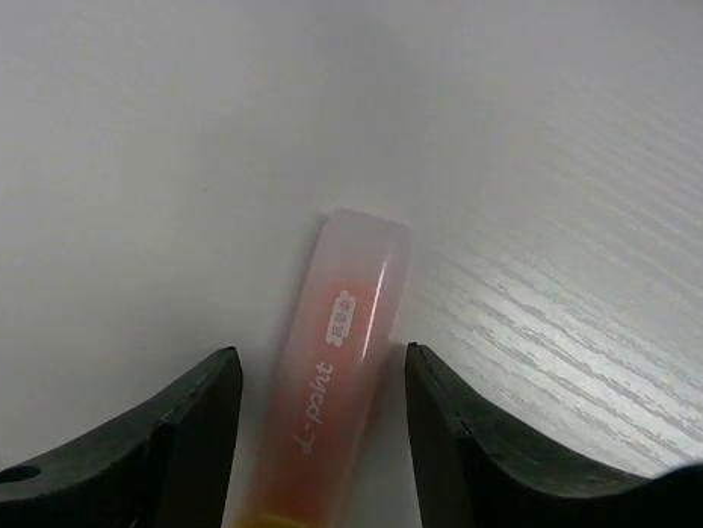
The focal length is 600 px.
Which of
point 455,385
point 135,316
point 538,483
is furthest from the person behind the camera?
point 135,316

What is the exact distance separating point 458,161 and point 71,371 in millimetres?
111

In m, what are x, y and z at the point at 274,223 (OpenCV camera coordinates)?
(-0.020, -0.010, 0.152)

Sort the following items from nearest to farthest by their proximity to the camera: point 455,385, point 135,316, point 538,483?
point 538,483, point 455,385, point 135,316

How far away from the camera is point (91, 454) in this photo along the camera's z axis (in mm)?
81

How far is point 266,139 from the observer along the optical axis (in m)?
0.156

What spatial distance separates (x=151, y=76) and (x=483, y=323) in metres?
0.107

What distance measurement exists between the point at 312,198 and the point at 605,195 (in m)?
0.076

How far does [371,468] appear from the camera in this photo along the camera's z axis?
0.143m

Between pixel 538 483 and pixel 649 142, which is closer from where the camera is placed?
pixel 538 483

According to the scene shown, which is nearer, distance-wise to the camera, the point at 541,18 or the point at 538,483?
the point at 538,483

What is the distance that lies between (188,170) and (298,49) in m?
0.044

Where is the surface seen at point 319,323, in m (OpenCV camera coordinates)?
(-0.008, 0.014, 0.141)

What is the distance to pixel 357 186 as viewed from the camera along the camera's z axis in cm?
15.4

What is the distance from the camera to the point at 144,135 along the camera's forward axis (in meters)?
0.155

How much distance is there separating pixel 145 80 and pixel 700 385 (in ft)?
0.532

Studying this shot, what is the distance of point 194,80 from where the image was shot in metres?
0.158

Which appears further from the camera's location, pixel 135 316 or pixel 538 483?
pixel 135 316

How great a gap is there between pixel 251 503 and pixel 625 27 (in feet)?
0.511

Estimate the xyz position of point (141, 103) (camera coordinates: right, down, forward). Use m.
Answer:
(-0.055, -0.042, 0.156)

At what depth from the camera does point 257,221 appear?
0.152m

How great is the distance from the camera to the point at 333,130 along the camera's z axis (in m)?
0.157

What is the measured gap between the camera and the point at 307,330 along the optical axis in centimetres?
14.1
